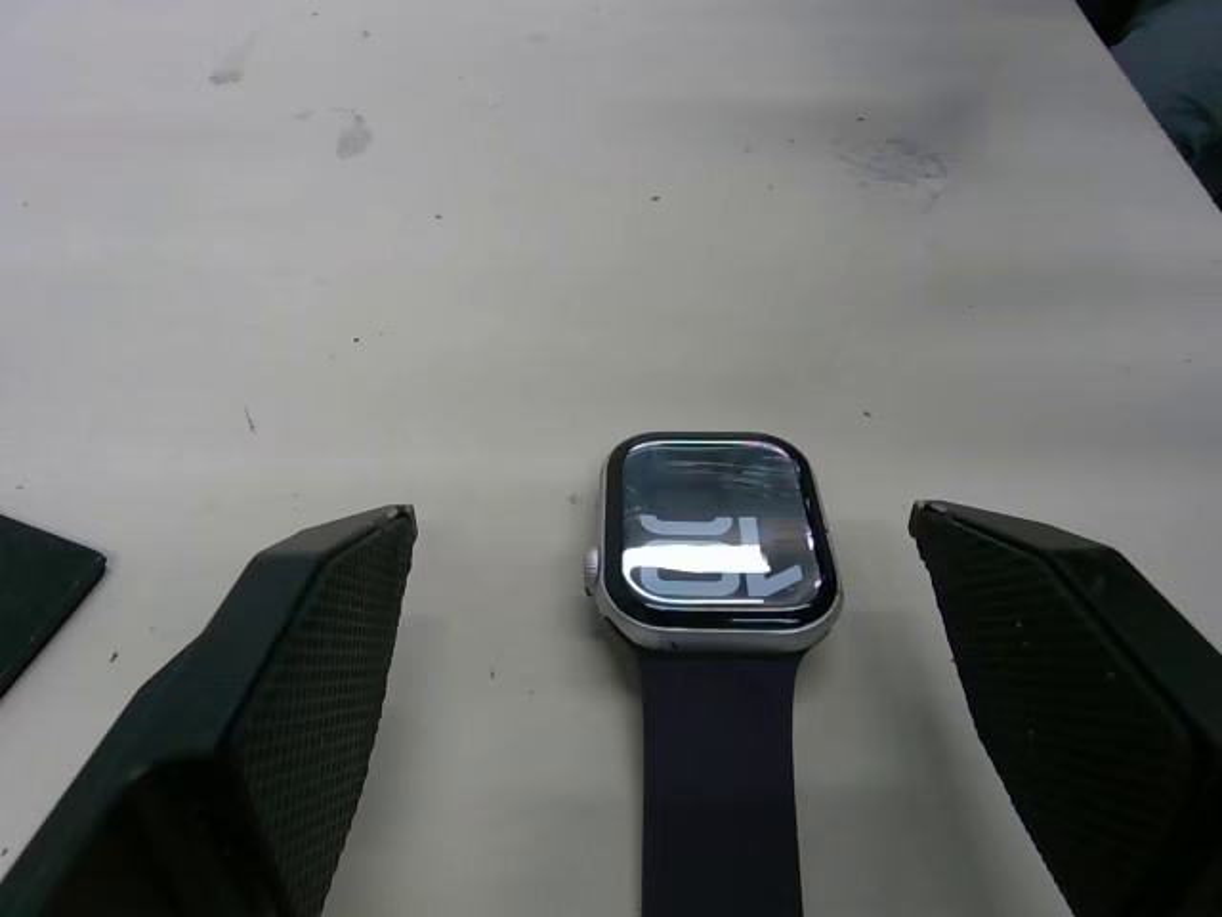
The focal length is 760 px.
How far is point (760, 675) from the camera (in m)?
0.106
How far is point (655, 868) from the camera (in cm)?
9.7
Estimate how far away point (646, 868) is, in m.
0.097
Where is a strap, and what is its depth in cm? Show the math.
Location: (718, 845)
Endpoints: (644, 783), (793, 783)
Size in pixels = 793 - 644 = 149 px
Physical size ≈ 2.0 cm
Distance = focal length * physical size / size in pixels = 760 * 2.0 / 149 = 10.2 cm
